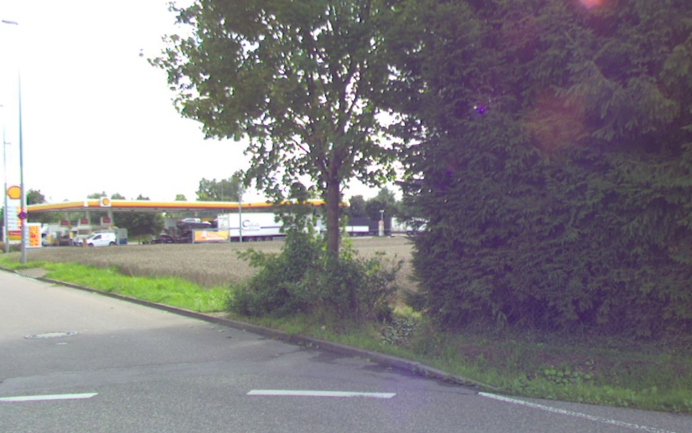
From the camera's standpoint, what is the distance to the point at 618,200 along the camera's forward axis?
7.65 meters

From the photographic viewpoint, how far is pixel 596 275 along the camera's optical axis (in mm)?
8059

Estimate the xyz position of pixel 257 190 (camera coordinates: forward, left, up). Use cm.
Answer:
(1256, 166, 49)

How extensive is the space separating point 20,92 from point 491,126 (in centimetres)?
3233

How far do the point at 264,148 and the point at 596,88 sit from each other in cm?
765

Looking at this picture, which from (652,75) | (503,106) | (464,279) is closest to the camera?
(652,75)

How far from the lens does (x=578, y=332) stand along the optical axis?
8.30 metres

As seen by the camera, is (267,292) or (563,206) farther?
(267,292)

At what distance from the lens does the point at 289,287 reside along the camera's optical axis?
406 inches

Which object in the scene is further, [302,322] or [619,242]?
[302,322]

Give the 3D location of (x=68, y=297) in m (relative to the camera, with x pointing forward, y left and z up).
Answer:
(20.43, 8.39, -2.39)

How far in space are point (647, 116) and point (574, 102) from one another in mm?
858

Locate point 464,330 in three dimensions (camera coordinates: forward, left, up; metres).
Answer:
(9.35, -1.76, -1.63)

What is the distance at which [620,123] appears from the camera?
24.9ft

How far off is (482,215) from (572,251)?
4.12 feet

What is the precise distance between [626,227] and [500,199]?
1605 millimetres

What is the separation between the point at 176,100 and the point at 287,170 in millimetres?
2726

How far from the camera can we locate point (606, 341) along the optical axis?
26.3 feet

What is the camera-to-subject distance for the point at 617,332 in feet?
26.9

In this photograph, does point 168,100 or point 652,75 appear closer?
point 652,75

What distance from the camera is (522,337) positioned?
862 cm

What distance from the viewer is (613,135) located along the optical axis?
24.4 feet

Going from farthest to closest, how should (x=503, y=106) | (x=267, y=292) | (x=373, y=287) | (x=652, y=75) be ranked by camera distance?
(x=267, y=292) > (x=373, y=287) > (x=503, y=106) > (x=652, y=75)
